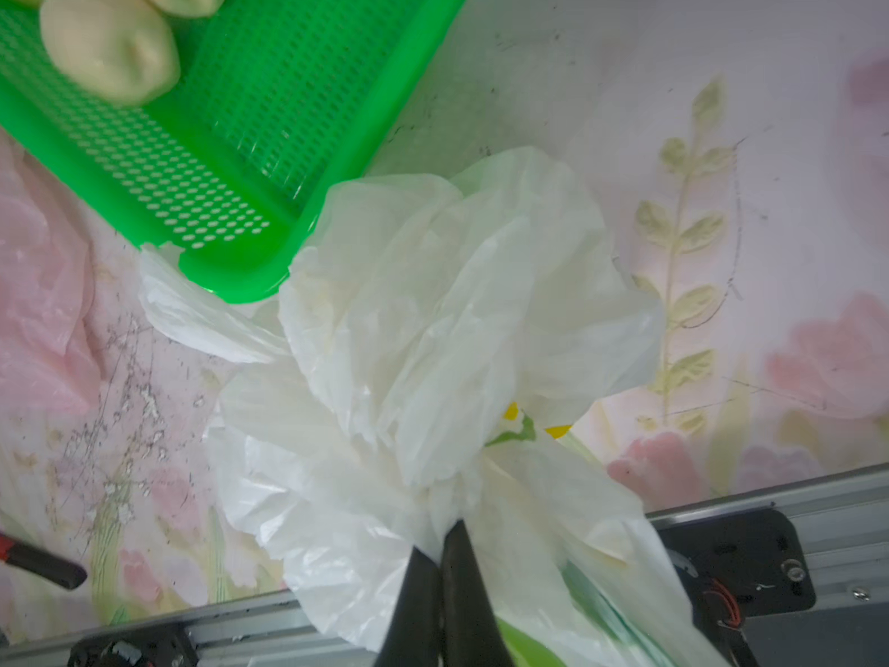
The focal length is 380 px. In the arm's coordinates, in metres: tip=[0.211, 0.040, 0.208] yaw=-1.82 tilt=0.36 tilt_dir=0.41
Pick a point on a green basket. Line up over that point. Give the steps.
Green basket: pixel (210, 169)
Going straight down, the gripper lands at: (496, 345)
Offset right in the image: about -0.219 m
Offset up in the image: about 0.121 m
Image right, in the arm's axes = (cos(yaw), sin(yaw)) = (cos(-1.82), sin(-1.82)) = (-0.247, -0.969)
Image up, in the arm's axes = (-sin(yaw), cos(yaw)) = (0.969, -0.247)
Move = offset right * image right + offset up * image up = -0.219 * (-0.247, -0.969) + 0.121 * (0.969, -0.247) = (0.171, 0.182) m
New position = tip + move = (0.211, 0.040) + (0.171, 0.182) = (0.382, 0.222) m
Distance to move = sqrt(0.171^2 + 0.182^2) = 0.250 m
Lined up to begin with (within 0.02 m)? 0.250 >= 0.02, so no
